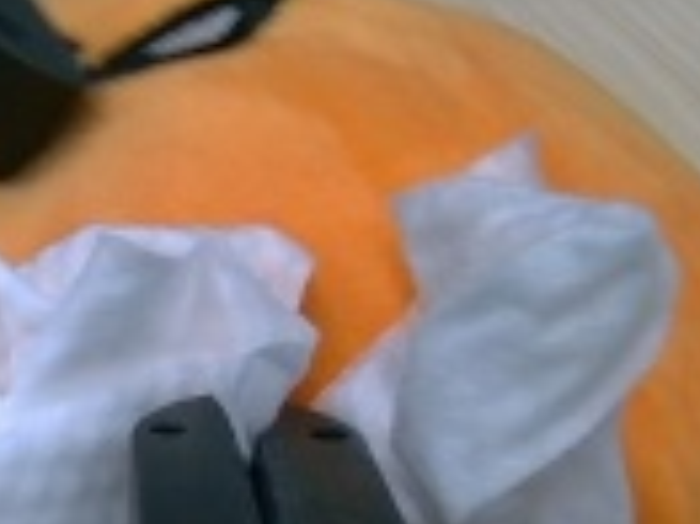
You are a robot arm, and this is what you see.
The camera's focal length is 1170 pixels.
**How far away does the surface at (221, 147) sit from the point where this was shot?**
approximately 13.9 centimeters

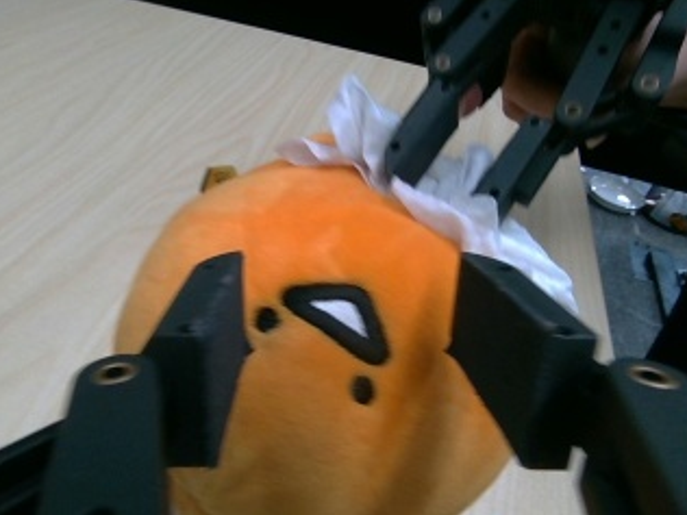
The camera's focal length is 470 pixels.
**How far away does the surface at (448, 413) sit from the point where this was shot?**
approximately 10.8 centimeters

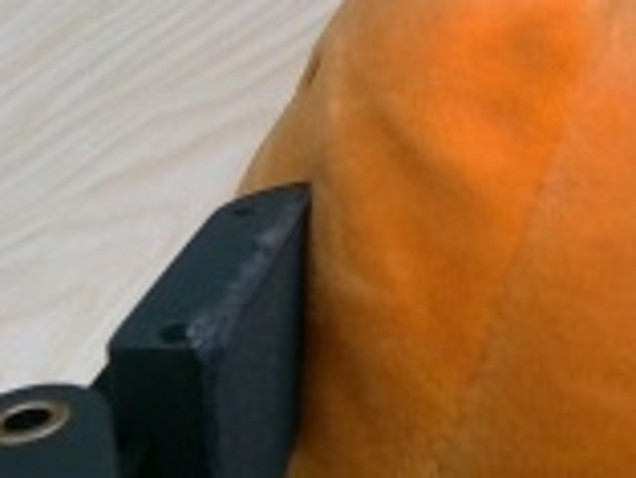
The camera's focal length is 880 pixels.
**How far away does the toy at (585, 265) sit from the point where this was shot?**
approximately 7.9 centimeters

